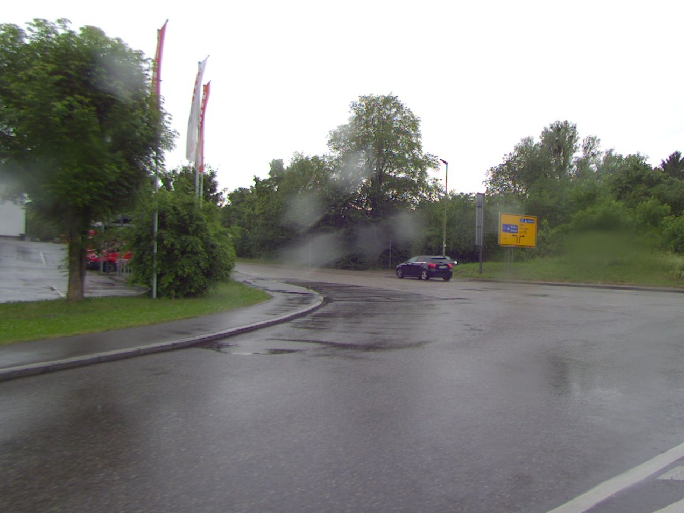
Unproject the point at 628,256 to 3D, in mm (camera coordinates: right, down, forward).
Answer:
(15572, 3, 27718)

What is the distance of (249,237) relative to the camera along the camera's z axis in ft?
214

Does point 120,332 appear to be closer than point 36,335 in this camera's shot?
No

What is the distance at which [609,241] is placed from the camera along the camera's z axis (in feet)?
109

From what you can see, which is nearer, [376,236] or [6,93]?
[6,93]

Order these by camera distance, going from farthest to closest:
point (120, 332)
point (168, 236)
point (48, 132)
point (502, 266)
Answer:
1. point (502, 266)
2. point (168, 236)
3. point (48, 132)
4. point (120, 332)

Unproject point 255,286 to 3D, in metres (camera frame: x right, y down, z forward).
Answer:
(-3.02, 1.00, 18.90)

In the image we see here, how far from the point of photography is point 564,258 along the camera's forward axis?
32753mm

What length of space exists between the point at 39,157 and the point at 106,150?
1.27 meters

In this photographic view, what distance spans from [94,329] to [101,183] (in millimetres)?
4318

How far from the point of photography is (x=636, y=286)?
912 inches

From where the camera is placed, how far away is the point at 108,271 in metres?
30.3

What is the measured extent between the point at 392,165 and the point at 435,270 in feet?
58.7

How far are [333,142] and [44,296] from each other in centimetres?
3974

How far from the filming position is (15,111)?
10758mm

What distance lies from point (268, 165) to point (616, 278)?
151ft

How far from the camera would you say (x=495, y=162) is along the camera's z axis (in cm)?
6174

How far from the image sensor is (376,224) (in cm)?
4692

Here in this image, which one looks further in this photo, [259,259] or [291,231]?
[259,259]

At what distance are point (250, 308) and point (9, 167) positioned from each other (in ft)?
17.8

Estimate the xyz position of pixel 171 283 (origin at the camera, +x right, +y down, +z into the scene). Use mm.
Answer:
(-4607, 706, 14761)

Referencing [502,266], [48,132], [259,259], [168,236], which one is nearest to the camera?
[48,132]

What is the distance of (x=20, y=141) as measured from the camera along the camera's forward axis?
11.4 m
